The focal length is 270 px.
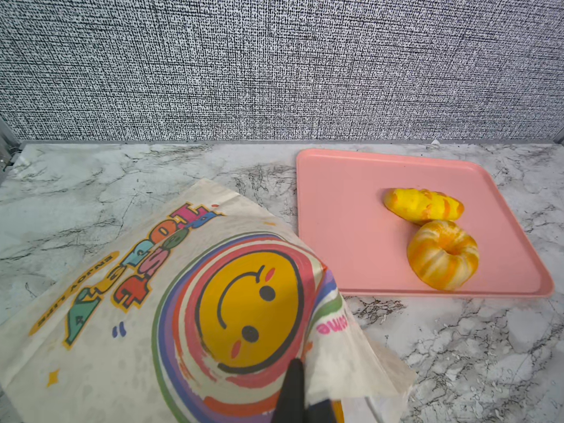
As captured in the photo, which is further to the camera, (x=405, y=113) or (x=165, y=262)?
(x=405, y=113)

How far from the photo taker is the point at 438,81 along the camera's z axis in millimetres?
509

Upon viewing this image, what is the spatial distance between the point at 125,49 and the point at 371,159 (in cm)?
43.5

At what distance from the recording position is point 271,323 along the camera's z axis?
0.125 meters

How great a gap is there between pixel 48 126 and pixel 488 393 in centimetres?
73.5

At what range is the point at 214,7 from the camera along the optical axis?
0.396 m

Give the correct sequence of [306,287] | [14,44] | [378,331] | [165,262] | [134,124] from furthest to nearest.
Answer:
[134,124], [14,44], [378,331], [165,262], [306,287]

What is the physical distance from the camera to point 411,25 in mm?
438

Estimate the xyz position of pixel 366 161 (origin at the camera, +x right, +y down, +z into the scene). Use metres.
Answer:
(0.166, -0.090, 0.514)

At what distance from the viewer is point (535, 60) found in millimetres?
499

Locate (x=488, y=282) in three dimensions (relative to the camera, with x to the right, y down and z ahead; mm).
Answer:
(307, 98, 375)

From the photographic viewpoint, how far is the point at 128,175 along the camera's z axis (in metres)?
0.439

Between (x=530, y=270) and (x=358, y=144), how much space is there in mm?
348

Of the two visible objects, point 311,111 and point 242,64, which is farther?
point 311,111

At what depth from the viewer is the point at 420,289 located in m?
0.359

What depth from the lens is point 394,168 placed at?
510 mm

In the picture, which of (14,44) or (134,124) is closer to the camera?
(14,44)

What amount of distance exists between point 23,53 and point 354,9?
0.478 m

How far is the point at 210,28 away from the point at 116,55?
14.4 cm

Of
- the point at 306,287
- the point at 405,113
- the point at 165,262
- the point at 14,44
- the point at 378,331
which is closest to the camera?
the point at 306,287

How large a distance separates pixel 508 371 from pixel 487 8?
1.691 ft

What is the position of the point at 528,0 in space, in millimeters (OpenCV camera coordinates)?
(407, -325, 427)

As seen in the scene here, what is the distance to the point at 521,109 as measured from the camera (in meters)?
0.574
